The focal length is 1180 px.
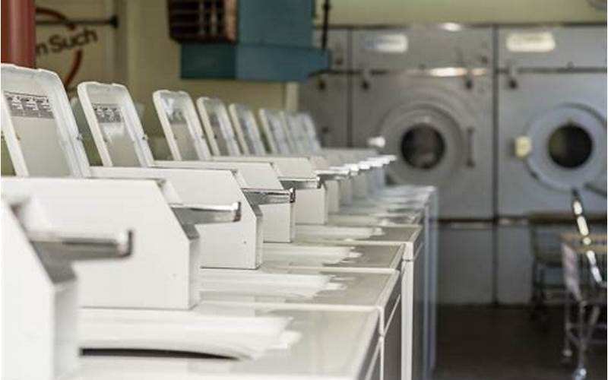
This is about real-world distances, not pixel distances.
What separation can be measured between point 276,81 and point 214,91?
535 millimetres

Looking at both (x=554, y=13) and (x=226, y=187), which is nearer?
(x=226, y=187)

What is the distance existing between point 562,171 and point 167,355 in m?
8.43

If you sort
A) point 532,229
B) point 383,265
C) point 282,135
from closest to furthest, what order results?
1. point 383,265
2. point 282,135
3. point 532,229

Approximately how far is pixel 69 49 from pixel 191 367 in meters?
7.09

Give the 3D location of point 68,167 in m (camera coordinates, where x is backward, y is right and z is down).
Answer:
(-3.36, -0.67, -0.06)

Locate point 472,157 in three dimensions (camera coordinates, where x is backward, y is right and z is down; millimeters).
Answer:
(-10422, 1487, -285)

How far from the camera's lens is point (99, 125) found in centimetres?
379

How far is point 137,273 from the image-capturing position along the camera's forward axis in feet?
8.80

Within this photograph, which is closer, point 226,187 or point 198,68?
point 226,187

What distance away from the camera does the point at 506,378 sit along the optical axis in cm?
716

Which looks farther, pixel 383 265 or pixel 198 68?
pixel 198 68

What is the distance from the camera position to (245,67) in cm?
784

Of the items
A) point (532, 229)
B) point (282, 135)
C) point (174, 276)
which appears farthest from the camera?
point (532, 229)

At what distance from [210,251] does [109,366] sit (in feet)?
4.60

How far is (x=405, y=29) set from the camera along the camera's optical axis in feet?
34.3

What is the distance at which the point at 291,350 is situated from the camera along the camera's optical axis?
2.19 m

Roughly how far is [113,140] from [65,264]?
193 cm

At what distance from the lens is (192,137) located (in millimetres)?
5070

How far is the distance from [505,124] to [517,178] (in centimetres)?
49

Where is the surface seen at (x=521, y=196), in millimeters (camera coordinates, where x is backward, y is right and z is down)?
(-10398, 1919, 57)

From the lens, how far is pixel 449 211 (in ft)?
34.4

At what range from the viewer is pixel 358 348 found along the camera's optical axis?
7.24 feet
